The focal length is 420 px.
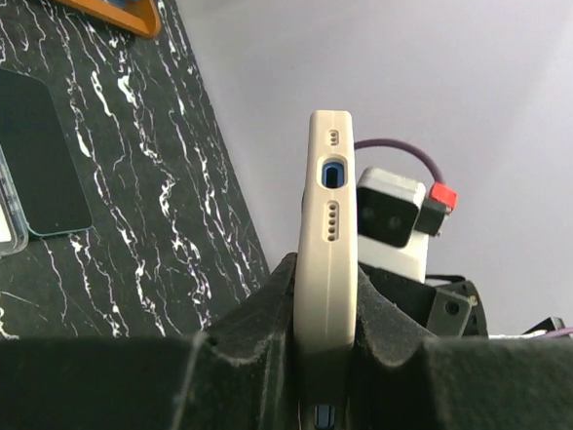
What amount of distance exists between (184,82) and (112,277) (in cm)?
38.5

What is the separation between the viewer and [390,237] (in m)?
0.27

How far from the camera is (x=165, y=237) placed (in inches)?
20.56

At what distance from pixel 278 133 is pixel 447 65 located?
0.32 meters

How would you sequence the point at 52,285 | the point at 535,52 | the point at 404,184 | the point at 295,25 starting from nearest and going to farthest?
the point at 404,184, the point at 52,285, the point at 535,52, the point at 295,25

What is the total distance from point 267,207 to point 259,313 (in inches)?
28.33

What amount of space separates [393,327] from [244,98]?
0.75m

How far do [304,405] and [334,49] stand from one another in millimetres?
717

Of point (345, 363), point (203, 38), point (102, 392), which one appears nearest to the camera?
point (102, 392)

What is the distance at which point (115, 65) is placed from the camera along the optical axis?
535mm

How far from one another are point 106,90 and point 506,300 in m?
0.70

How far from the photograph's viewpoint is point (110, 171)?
0.47 meters

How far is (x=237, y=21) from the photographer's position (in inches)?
30.23

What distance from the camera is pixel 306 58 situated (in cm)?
74.2

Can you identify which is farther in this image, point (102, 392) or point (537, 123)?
point (537, 123)

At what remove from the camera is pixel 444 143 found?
696 millimetres

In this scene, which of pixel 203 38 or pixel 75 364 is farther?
pixel 203 38

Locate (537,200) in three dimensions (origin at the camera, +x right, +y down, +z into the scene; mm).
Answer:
(422, -25, 667)

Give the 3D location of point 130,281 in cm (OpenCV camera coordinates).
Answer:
(-15.8, 6.8, 44.5)

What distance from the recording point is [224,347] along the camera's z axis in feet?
0.24

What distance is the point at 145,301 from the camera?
0.46 meters

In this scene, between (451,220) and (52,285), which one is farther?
(451,220)

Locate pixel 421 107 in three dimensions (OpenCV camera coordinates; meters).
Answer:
(0.231, -0.183, 0.698)
